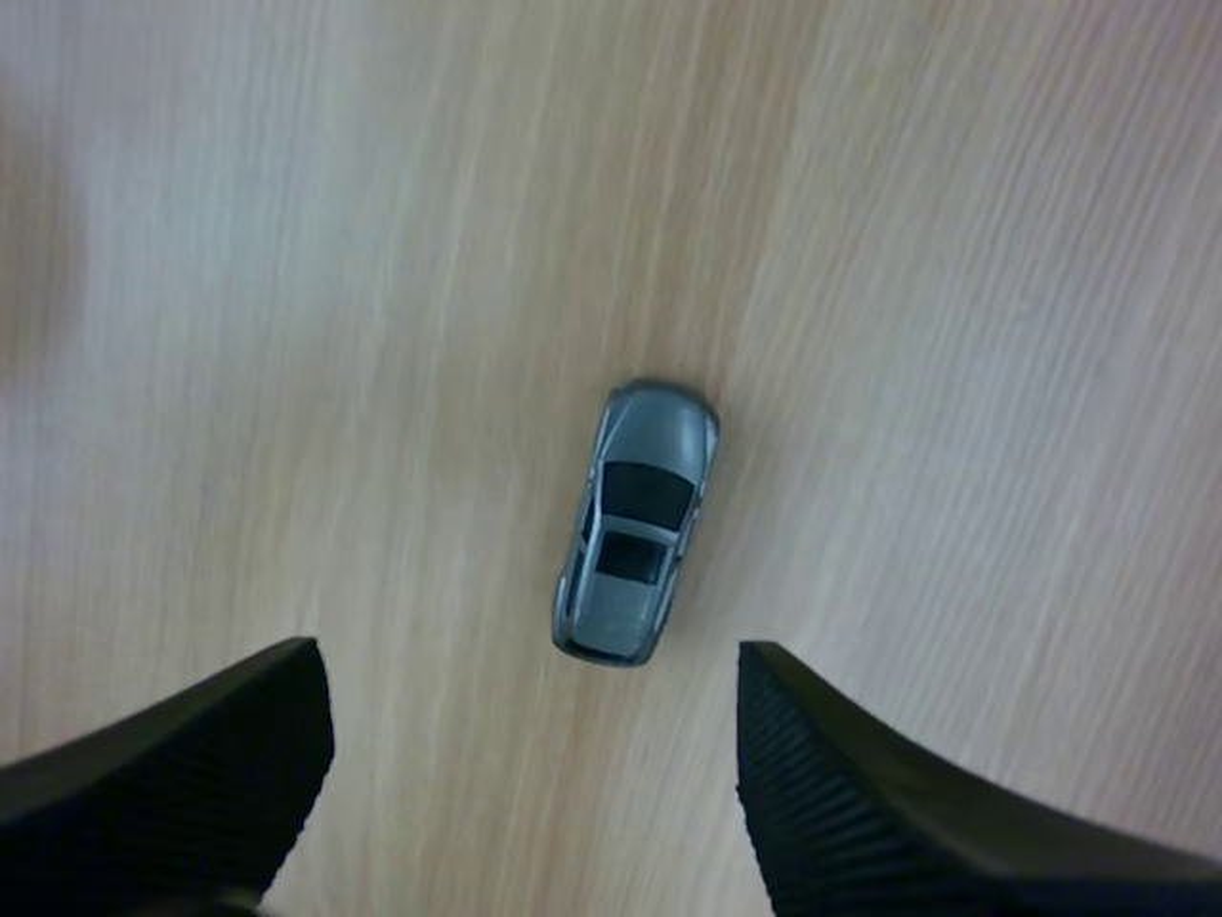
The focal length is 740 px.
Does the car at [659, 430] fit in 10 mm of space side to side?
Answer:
No
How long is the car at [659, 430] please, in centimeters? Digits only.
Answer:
6.5
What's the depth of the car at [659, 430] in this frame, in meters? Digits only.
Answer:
0.160
